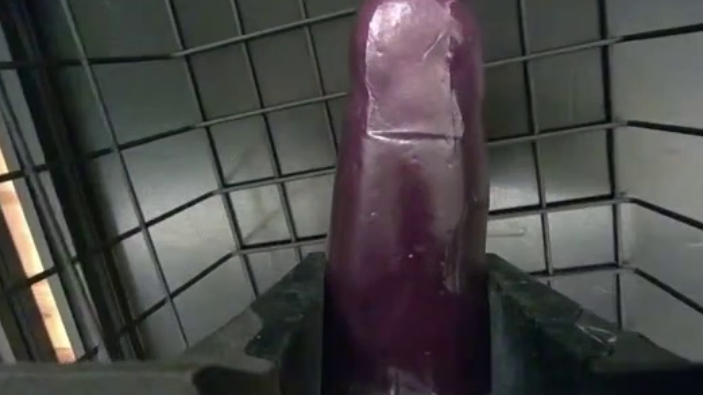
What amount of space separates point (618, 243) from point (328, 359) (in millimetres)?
130

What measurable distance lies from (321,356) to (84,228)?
0.153 m

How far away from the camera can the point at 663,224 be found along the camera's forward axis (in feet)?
0.520

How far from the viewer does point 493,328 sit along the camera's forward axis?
0.090 meters

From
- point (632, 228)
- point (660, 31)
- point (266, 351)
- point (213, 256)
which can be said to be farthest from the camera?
point (213, 256)

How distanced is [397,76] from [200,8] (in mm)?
110

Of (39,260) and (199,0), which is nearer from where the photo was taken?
(199,0)

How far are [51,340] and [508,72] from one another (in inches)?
9.40

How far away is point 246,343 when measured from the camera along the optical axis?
0.207 ft

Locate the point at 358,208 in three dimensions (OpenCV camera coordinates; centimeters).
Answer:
(0.1, 0.2, 9.1)

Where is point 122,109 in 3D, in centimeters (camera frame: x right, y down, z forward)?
(-9.5, -3.6, 18.2)

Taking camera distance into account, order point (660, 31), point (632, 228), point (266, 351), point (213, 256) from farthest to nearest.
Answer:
point (213, 256)
point (632, 228)
point (660, 31)
point (266, 351)

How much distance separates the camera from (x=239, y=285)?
0.649 ft

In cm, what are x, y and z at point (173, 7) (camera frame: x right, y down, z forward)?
(-6.8, -7.3, 16.7)

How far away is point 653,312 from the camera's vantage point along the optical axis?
16.9 cm

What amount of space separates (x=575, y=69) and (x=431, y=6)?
0.281 ft

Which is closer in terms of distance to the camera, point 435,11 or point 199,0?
point 435,11

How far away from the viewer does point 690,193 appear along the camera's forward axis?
15.4cm

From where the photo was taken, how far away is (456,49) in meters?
0.090

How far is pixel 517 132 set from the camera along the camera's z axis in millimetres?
159

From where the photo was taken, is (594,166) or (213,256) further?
(213,256)

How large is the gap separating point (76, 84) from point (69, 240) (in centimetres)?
6.7

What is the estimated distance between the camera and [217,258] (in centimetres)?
19.6
